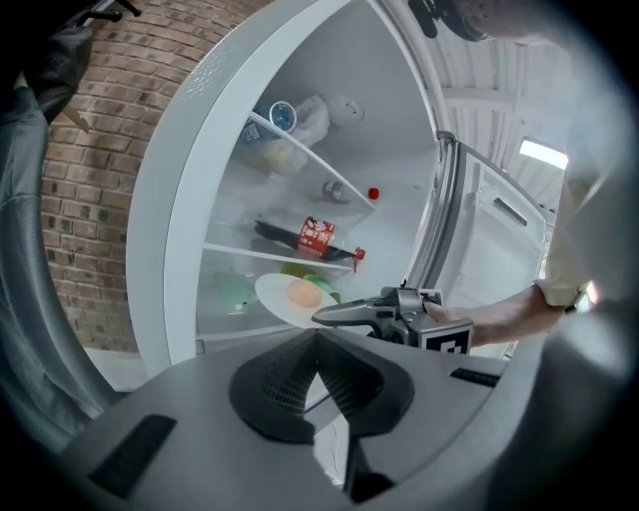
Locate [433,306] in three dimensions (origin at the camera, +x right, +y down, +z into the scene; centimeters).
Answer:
(14.2, 6.3, 15.2)

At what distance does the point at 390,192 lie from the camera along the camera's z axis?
41.0 centimetres

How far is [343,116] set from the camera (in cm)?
32.0

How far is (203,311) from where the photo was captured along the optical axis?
29.3cm

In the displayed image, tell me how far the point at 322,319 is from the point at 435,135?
1.747ft

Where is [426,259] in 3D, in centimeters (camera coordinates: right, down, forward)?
(27.4, 1.1, 33.0)

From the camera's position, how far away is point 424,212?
0.343 meters

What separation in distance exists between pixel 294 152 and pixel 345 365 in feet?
1.368

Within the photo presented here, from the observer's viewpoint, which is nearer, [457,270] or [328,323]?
[328,323]

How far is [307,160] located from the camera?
354 millimetres

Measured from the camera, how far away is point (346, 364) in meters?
0.074

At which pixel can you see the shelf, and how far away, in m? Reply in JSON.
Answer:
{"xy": [280, 258], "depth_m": 0.278}

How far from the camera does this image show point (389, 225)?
40.6 centimetres

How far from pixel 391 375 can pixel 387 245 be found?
402mm

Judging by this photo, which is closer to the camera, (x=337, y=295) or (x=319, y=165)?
(x=319, y=165)

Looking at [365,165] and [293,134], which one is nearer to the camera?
[293,134]

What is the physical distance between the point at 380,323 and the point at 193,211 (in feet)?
0.703

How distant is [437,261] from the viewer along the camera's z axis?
31.2 cm
